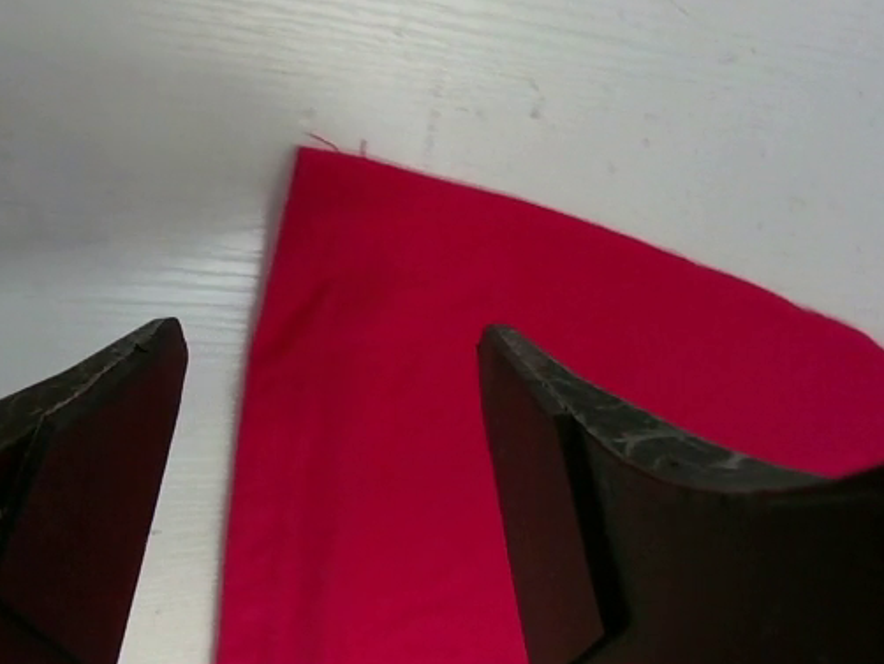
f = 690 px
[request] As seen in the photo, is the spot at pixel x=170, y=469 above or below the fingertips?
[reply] below
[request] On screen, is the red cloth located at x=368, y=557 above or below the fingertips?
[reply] below
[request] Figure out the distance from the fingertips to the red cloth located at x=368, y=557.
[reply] 131 millimeters
